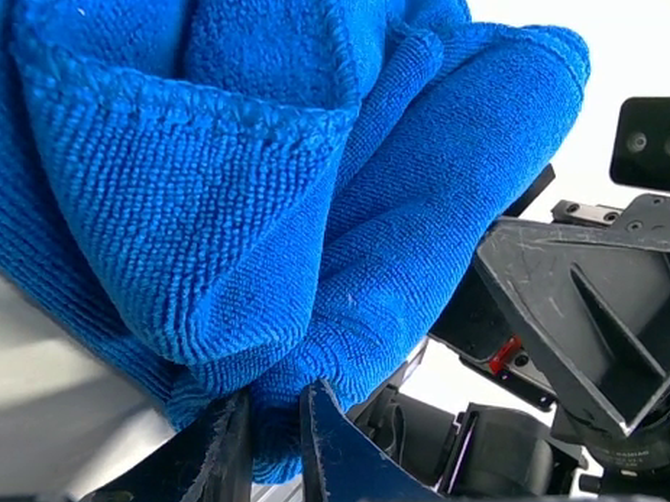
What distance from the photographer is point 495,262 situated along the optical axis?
152mm

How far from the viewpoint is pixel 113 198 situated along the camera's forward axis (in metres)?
0.07

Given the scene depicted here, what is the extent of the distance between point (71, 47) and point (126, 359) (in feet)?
0.22

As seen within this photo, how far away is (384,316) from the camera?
0.15 metres

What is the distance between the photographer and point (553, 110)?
173mm

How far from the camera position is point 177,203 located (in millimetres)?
70

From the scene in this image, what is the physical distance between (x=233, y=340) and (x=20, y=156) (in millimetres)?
48

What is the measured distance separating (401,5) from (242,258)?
147mm

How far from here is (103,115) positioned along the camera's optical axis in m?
0.06

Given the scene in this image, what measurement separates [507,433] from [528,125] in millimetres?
287

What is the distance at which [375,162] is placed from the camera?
17.8 centimetres

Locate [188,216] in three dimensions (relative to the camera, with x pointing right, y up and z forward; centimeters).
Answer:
(-1.9, 0.4, 7.2)

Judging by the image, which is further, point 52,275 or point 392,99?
point 392,99

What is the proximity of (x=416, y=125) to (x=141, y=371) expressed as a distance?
11.1 centimetres

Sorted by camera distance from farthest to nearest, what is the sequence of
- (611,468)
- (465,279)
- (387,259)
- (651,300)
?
(611,468) > (465,279) > (651,300) > (387,259)

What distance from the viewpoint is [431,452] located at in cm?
40.9

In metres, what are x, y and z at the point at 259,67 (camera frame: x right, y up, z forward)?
(-0.011, 0.028, 0.086)

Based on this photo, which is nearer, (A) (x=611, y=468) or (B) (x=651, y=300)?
(B) (x=651, y=300)

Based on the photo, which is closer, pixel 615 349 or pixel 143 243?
pixel 143 243

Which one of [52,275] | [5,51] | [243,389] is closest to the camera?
[5,51]

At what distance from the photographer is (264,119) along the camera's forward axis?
7.1 cm

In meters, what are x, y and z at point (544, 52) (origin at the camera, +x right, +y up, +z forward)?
(0.064, 0.060, 0.178)

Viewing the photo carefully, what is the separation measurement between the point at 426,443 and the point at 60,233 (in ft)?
1.25
